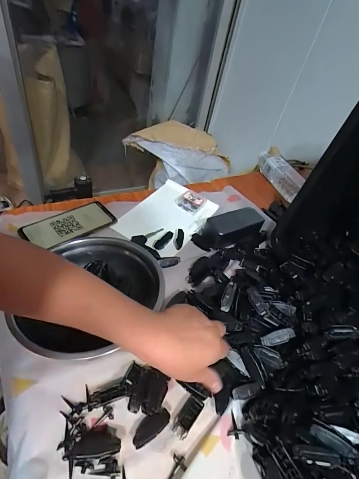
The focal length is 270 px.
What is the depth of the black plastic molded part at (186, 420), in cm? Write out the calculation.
Opposite edges: (198, 400), (176, 434)
Actual span ~ 5.2 cm
Span in the image = sqrt((198 - 176)**2 + (434 - 400)**2) = 40 px
Distance = focal length * actual span / span in the image = 270 * 5.2 / 40 = 35.1 cm
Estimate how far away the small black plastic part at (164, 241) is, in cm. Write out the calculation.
Opposite edges: (171, 231), (155, 249)
Actual span ~ 4.7 cm
Span in the image = sqrt((171 - 155)**2 + (249 - 231)**2) = 24 px
Distance = focal length * actual span / span in the image = 270 * 4.7 / 24 = 52.9 cm
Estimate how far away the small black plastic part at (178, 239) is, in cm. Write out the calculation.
Opposite edges: (181, 228), (177, 250)
Actual span ~ 4.4 cm
Span in the image = sqrt((181 - 177)**2 + (250 - 228)**2) = 22 px
Distance = focal length * actual span / span in the image = 270 * 4.4 / 22 = 54.0 cm
